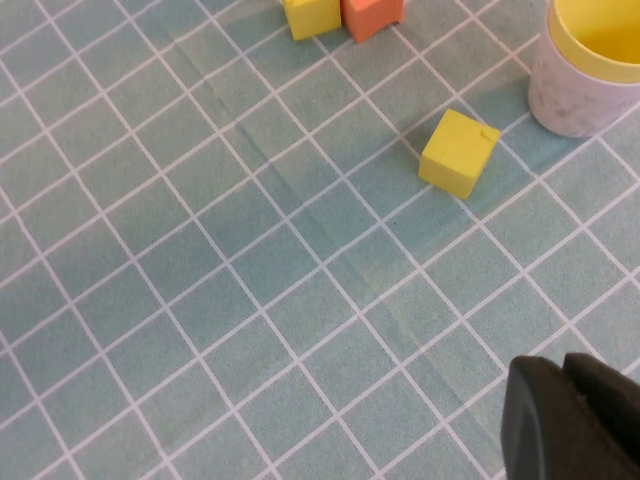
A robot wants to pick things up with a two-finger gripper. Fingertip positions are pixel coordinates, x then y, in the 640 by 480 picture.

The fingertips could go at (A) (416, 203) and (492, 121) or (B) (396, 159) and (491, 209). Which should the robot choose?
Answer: B

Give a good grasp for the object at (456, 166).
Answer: [[414, 143], [497, 181]]

